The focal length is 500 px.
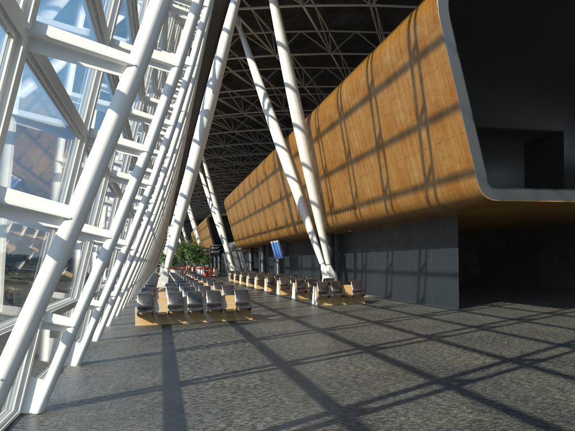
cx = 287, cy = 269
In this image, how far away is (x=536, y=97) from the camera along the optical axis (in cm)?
1927

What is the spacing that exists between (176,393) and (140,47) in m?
4.44

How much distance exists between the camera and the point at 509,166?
70.8ft

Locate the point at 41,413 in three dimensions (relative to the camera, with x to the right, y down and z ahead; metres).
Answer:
(-2.84, 1.67, 5.71)

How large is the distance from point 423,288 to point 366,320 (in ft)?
17.9

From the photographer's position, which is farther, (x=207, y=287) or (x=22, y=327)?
(x=207, y=287)

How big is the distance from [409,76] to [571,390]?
32.4 feet

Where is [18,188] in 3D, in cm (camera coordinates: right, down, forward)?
(-220, -66, 404)

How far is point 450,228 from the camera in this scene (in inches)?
645

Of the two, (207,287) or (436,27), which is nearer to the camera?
(436,27)

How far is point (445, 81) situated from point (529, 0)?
138 inches

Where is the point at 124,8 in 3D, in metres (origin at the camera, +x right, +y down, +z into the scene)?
(-2.21, -3.54, 6.73)

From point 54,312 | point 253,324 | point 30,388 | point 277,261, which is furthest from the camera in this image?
point 277,261

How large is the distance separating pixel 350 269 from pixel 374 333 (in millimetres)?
13973

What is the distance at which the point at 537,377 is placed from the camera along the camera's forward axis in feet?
22.6

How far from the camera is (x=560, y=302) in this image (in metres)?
17.5

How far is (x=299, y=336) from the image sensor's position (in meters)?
11.0

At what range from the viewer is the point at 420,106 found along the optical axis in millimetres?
13297

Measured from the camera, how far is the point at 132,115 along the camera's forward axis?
8.56 m

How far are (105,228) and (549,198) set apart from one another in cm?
1064

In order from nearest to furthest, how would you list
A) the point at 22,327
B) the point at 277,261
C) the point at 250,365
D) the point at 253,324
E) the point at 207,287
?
the point at 22,327 < the point at 250,365 < the point at 253,324 < the point at 207,287 < the point at 277,261

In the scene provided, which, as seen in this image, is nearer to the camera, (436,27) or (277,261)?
(436,27)

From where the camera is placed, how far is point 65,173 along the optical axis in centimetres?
555
